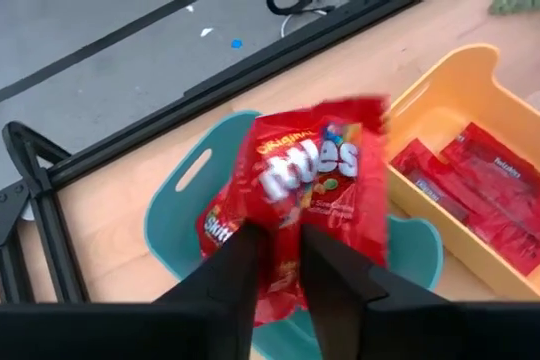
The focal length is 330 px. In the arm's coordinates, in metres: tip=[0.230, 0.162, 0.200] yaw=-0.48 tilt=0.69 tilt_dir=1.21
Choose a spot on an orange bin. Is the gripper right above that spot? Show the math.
Orange bin: at (457, 96)
Where the gripper would land: (279, 239)
Offset right in the picture ≈ 0.175 m
Offset up in the picture ≈ 0.164 m
Picture right, in the arm's axes = (cos(yaw), sin(yaw)) = (cos(-0.48), sin(-0.48)) = (0.887, -0.462)
Picture up, in the arm's axes = (-sin(yaw), cos(yaw)) = (0.462, 0.887)
Move = offset right × picture right + offset up × picture up = 0.175 × (0.887, -0.462) + 0.164 × (0.462, 0.887) = (0.231, 0.065) m
Goal = tip + move = (0.230, 0.162) + (0.231, 0.065) = (0.461, 0.227) m
Length of the move = √(0.231² + 0.065²) = 0.240 m
Lined up (within 0.02 m)? 0.240 ≥ 0.02, so no
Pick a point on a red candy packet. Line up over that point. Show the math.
Red candy packet: at (265, 195)
Where the gripper would land: (279, 239)
Offset right in the picture ≈ -0.004 m
Offset up in the picture ≈ 0.009 m
Picture right, in the arm's axes = (cos(yaw), sin(yaw)) = (cos(-0.48), sin(-0.48)) = (0.887, -0.462)
Picture up, in the arm's axes = (-sin(yaw), cos(yaw)) = (0.462, 0.887)
Move = offset right × picture right + offset up × picture up = -0.004 × (0.887, -0.462) + 0.009 × (0.462, 0.887) = (0.001, 0.010) m
Goal = tip + move = (0.230, 0.162) + (0.001, 0.010) = (0.231, 0.172) m
Length of the move = √(0.001² + 0.010²) = 0.010 m
Already lined up (within 0.02 m)? 0.010 < 0.02, so yes
